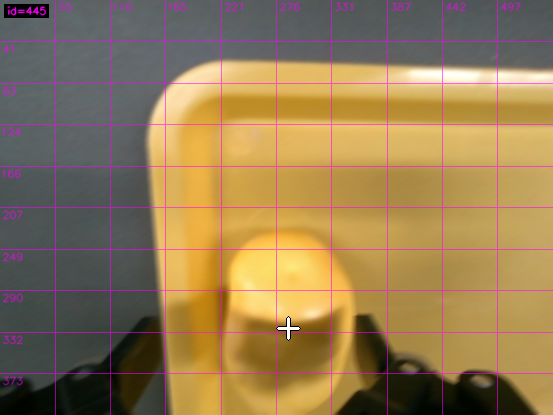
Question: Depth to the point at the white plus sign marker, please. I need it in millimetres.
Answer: about 162 mm

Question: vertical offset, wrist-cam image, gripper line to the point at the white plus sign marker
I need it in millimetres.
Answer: up by 5 mm

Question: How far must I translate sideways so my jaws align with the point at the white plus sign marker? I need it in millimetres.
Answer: right by 15 mm

